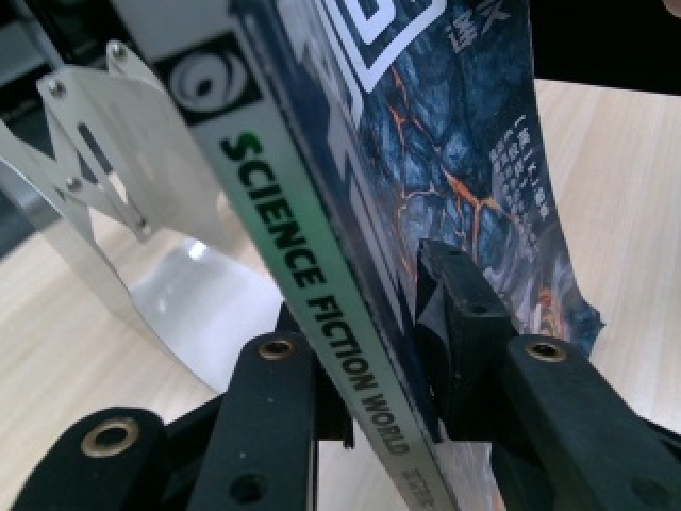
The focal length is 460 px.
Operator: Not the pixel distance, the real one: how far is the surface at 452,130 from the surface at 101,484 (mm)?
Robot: 130 mm or so.
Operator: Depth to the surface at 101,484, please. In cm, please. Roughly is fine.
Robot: It's about 5 cm away.
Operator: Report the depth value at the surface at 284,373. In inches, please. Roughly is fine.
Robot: Around 3 in.
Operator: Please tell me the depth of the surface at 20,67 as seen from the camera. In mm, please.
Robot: The depth is 1764 mm.
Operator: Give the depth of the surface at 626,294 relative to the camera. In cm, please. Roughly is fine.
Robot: About 29 cm from the camera.
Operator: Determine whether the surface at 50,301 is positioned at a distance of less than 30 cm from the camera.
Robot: no
